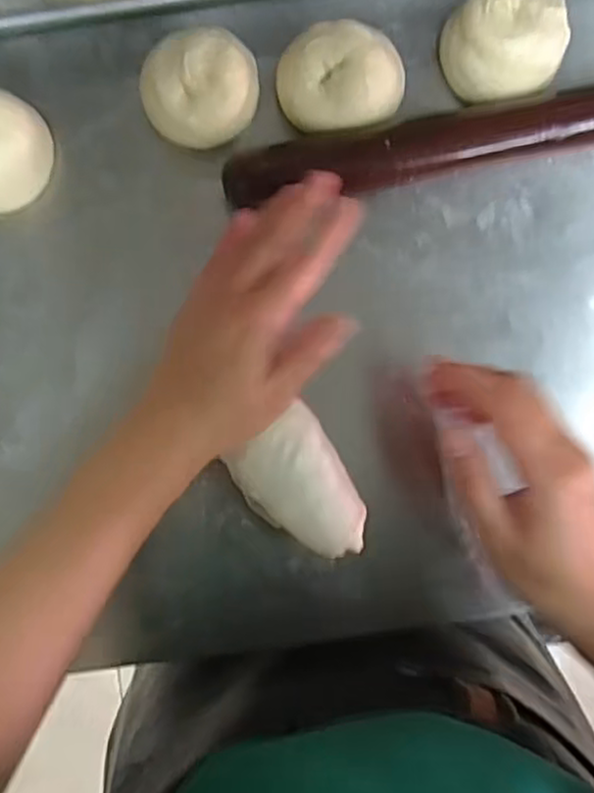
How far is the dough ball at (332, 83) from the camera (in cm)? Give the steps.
Opposite edges: (275, 76), (405, 76)
Actual span ≈ 8.2 cm
Span in pixels = 405 - 275 = 130 px
Focal length ≈ 700 px
Depth = focal length · actual span / span in pixels = 700 · 8.2 / 130 = 44.2 cm
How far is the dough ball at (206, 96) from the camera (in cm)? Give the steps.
Opposite edges: (199, 26), (199, 151)
Actual span ≈ 7.6 cm
Span in pixels = 151 - 26 = 125 px
Depth = focal length · actual span / span in pixels = 700 · 7.6 / 125 = 42.6 cm
